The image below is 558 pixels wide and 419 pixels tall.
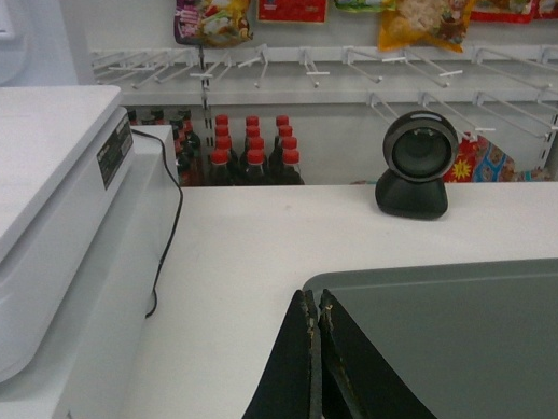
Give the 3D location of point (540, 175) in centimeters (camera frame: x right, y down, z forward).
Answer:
(68.3, -9.0, 115.1)

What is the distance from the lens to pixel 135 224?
14.87 inches

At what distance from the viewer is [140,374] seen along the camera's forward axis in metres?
0.367

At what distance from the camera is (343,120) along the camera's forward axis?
1.064 meters

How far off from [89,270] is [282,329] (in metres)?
0.265

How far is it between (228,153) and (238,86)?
0.229 meters

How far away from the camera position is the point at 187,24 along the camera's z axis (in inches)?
35.32

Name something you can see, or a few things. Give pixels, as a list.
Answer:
- tray (476, 338)

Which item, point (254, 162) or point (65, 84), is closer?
point (65, 84)

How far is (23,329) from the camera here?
0.709ft

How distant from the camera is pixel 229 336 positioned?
40.6cm

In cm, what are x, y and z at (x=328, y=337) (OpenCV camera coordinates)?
(0.9, 2.4, 8.3)

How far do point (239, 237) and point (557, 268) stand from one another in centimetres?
36.1

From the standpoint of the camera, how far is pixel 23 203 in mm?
231

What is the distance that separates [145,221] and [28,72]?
228 mm

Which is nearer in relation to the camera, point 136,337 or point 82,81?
point 136,337

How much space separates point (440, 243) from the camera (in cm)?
53.8

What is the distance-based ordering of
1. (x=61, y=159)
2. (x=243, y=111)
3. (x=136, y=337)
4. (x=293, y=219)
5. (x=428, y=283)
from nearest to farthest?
(x=61, y=159), (x=136, y=337), (x=428, y=283), (x=293, y=219), (x=243, y=111)
